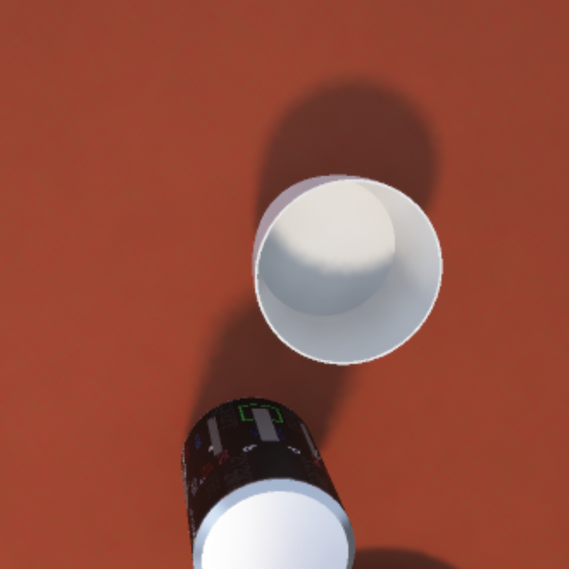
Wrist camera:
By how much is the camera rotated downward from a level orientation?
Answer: 73°
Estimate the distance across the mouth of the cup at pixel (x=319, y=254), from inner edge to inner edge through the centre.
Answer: 8.6 cm
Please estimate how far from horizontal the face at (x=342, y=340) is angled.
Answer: 83°
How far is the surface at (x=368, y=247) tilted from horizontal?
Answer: 0°
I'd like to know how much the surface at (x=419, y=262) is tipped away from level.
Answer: 83°
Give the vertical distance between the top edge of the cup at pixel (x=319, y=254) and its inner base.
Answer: 5.7 cm
